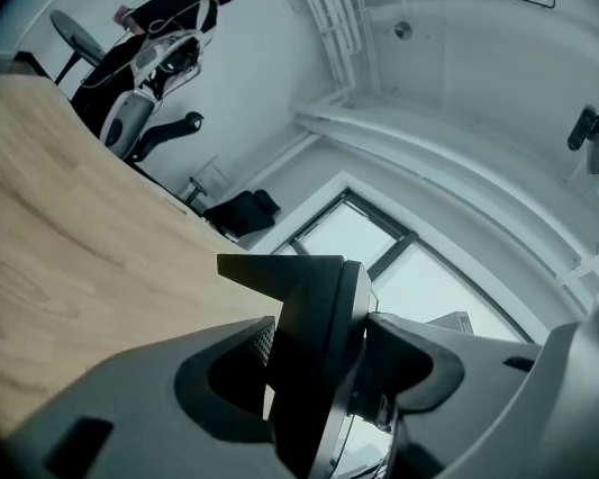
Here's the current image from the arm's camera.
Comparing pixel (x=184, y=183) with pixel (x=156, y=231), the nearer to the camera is pixel (x=156, y=231).
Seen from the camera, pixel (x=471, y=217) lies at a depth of ninety-three centimetres.
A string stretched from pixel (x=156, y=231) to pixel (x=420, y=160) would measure one hundred fifty centimetres.
